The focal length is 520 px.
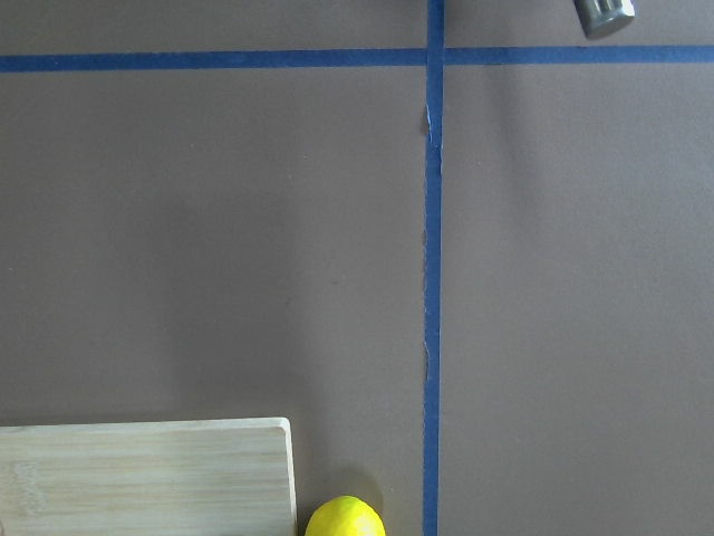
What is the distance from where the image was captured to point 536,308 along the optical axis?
33.6cm

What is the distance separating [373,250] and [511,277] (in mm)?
91

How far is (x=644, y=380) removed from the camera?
0.34m

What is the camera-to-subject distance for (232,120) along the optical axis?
32.4cm

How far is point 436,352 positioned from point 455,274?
5.3cm

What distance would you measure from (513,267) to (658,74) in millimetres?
148

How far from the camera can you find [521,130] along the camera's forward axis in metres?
0.32

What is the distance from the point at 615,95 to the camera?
32.0 cm

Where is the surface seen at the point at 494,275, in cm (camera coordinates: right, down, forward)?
(8.8, 0.6, 33.3)

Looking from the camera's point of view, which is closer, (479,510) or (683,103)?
(683,103)

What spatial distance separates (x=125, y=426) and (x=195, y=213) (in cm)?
14.7

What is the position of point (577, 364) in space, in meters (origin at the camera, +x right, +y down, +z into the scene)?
(0.144, 0.065, 0.339)

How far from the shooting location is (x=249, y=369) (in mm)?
343

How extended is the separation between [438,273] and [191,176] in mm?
170

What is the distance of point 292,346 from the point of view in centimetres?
34.1

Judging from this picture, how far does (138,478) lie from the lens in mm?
335

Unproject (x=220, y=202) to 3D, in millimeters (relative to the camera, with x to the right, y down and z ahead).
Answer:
(-88, -41, 330)

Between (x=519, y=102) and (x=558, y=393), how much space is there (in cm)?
19.0

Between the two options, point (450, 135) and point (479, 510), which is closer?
point (450, 135)

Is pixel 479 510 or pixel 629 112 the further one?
pixel 479 510

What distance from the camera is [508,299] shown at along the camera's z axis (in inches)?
13.19
